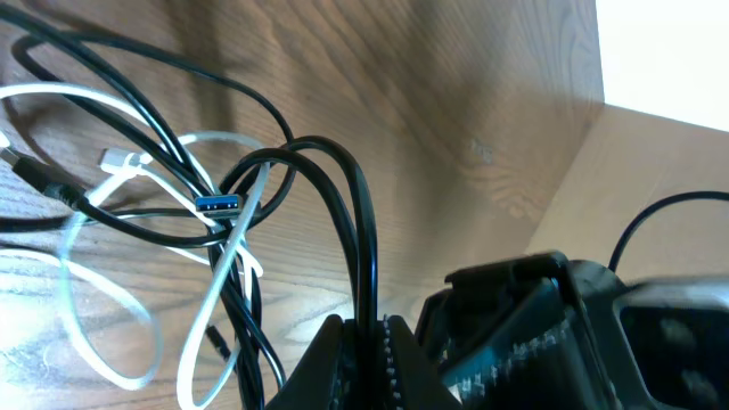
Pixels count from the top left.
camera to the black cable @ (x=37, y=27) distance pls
149 mm.
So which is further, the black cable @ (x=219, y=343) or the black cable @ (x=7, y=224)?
The black cable @ (x=219, y=343).
